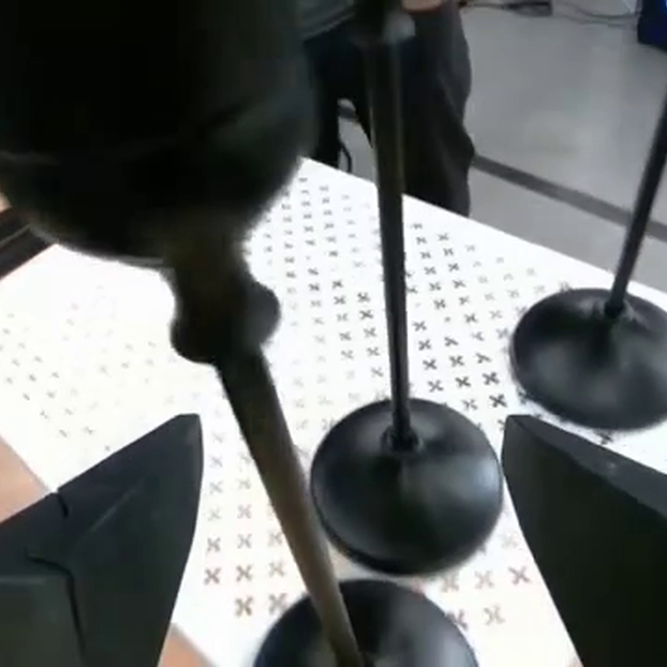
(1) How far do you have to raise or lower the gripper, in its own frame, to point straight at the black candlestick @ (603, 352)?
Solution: down by 2.8 centimetres
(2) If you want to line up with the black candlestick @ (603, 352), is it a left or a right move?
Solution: right
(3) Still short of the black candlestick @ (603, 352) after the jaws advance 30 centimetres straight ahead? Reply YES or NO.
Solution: NO
